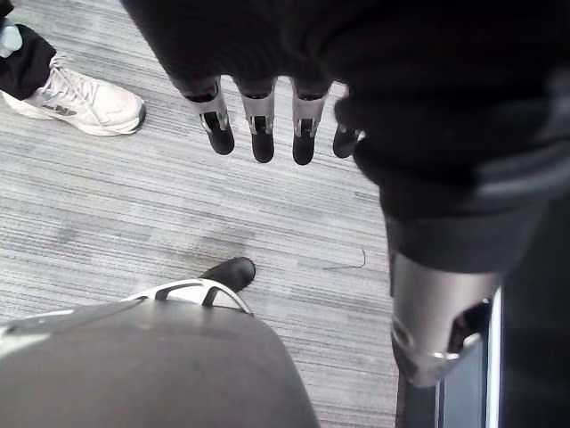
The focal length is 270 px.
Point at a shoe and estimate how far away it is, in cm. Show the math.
Position in the image: (236, 272)
Edges: (223, 263), (237, 291)
Span in the image = sqrt((237 - 223)^2 + (291 - 263)^2) = 31 px
Actual span: about 6.5 cm
Depth = focal length * actual span / span in the image = 270 * 6.5 / 31 = 56.6 cm
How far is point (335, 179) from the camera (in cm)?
67.7
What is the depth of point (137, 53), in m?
0.675
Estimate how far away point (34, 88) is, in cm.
49.2
